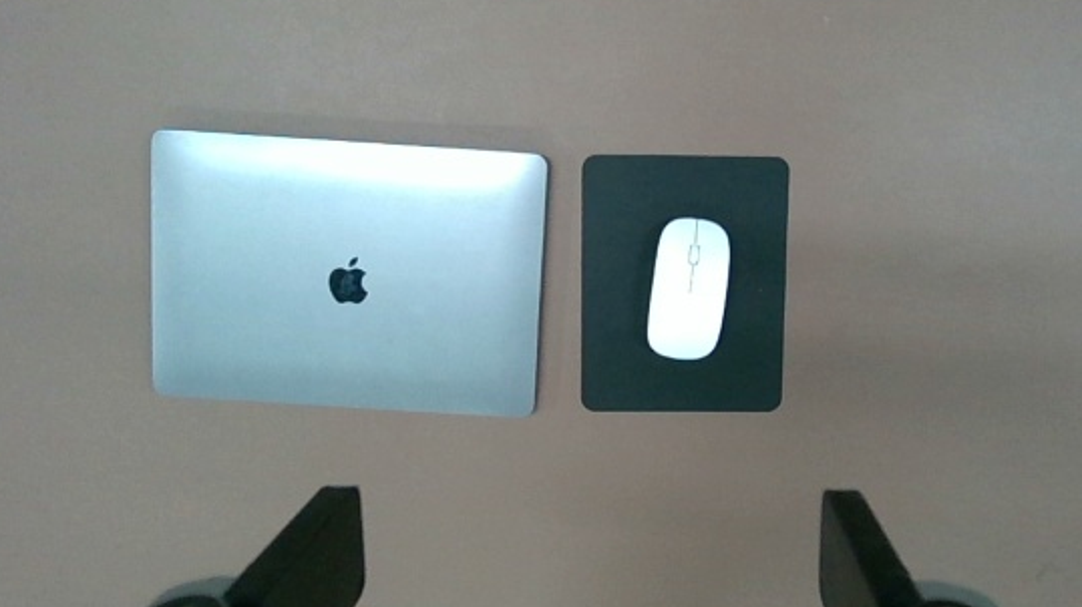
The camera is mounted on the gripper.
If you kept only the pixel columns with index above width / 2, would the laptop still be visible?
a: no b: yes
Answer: a: no
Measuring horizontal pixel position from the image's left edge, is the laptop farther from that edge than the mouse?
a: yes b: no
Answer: b: no
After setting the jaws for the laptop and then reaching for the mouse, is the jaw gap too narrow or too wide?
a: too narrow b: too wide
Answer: b: too wide
